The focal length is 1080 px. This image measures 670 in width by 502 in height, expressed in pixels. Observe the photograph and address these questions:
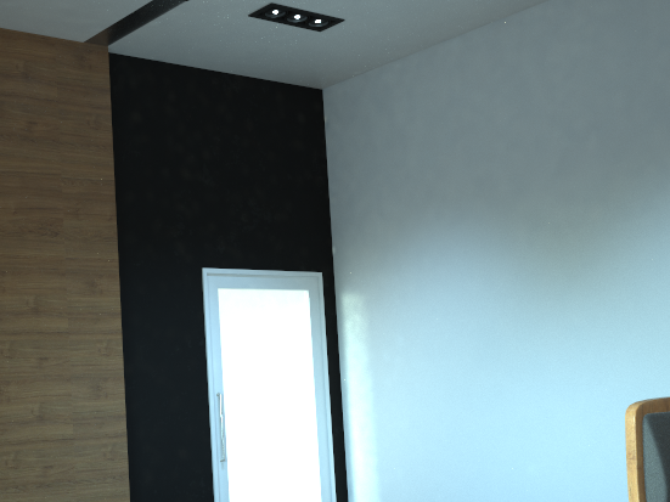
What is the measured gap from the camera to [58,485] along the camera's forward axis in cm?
688

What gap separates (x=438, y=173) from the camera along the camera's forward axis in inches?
322

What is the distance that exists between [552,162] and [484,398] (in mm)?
1707

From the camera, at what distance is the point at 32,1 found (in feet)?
22.0

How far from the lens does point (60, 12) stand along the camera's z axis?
6929 millimetres

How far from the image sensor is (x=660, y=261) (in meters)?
6.81

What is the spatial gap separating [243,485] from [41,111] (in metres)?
3.14

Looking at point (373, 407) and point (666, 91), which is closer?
point (666, 91)

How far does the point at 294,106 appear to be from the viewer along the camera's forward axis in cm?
892

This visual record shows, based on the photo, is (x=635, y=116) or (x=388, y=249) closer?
(x=635, y=116)

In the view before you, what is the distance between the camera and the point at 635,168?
275 inches

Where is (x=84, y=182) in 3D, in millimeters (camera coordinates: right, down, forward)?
(-1728, -473, 7355)

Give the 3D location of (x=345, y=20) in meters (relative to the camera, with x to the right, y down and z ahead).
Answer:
(0.07, -1.58, 7.55)

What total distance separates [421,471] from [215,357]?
177 centimetres

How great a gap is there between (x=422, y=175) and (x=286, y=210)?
115 centimetres

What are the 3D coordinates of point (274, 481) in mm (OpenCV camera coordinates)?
(-468, 1791, 8256)

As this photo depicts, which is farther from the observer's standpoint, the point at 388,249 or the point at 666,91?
the point at 388,249

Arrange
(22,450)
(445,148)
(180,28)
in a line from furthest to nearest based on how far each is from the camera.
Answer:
(445,148) > (180,28) > (22,450)

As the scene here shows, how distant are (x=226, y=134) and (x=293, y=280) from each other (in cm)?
127

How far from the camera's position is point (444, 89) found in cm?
817

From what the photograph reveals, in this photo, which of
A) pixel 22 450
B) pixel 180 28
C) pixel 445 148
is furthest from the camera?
pixel 445 148

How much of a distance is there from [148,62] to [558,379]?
371 cm

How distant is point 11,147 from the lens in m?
7.02
